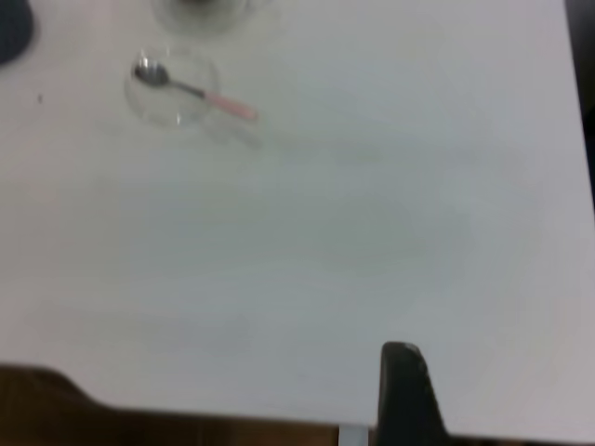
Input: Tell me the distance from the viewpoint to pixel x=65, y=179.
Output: 496 millimetres
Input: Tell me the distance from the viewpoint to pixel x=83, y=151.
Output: 506 millimetres
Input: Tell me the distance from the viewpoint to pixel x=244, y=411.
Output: 429 millimetres
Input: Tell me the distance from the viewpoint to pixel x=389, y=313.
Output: 461 millimetres
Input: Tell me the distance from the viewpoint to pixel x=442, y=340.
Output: 454 millimetres
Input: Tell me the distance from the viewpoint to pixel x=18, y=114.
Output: 517 millimetres
